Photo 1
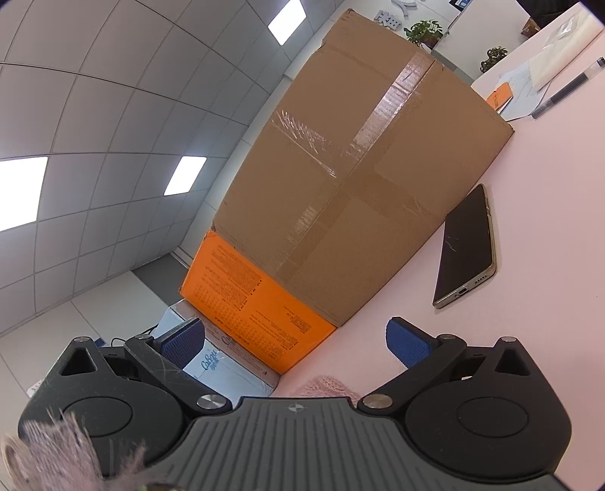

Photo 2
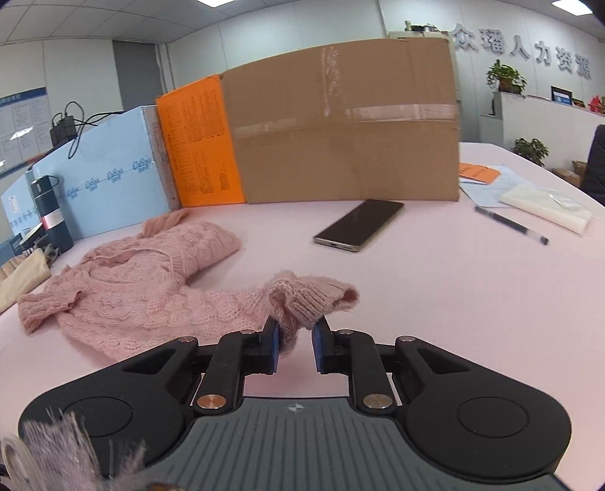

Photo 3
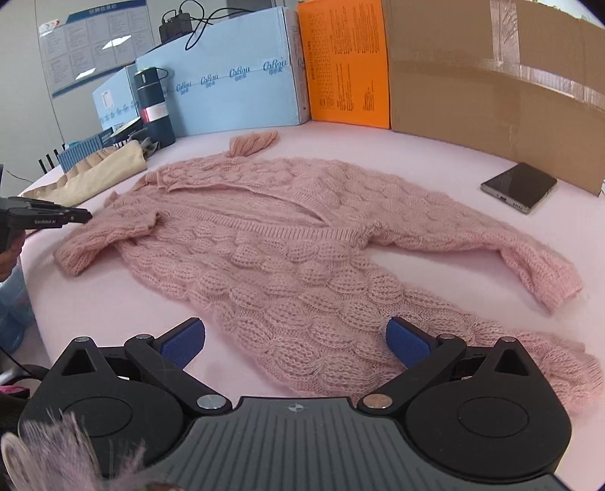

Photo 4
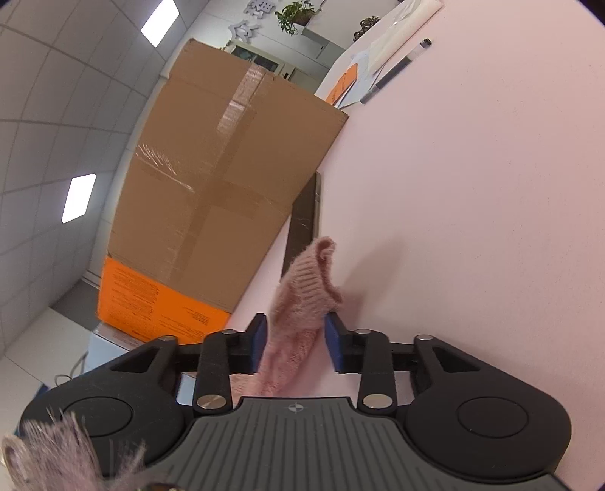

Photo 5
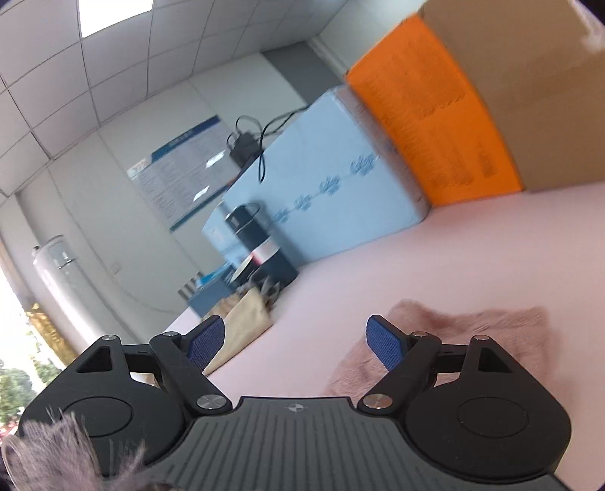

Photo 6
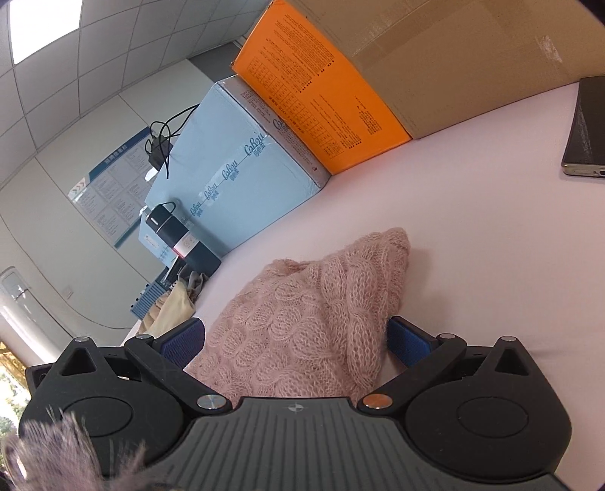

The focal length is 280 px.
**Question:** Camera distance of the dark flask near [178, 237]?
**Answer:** roughly 26.1 in

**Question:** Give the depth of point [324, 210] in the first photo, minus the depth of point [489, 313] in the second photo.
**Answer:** 7.3 in

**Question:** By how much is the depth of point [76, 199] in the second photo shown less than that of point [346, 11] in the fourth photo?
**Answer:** 55.1 in

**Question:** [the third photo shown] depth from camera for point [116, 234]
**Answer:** roughly 10.1 in

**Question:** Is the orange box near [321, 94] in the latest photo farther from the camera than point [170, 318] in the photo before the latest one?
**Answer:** no

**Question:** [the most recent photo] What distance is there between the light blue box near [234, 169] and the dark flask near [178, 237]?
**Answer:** roughly 9.7 in

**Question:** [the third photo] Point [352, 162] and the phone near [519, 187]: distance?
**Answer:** roughly 9.3 in

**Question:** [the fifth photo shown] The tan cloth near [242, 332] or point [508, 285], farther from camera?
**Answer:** the tan cloth near [242, 332]

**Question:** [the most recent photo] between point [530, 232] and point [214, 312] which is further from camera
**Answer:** point [214, 312]

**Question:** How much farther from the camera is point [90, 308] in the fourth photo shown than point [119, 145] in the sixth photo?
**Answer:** 38.2 in

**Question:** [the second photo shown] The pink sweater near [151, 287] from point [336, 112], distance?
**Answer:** roughly 15.0 in

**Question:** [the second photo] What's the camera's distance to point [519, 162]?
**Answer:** roughly 24.3 in

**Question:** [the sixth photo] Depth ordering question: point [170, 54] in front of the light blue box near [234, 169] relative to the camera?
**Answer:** no

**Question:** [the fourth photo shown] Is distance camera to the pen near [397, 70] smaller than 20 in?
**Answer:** yes

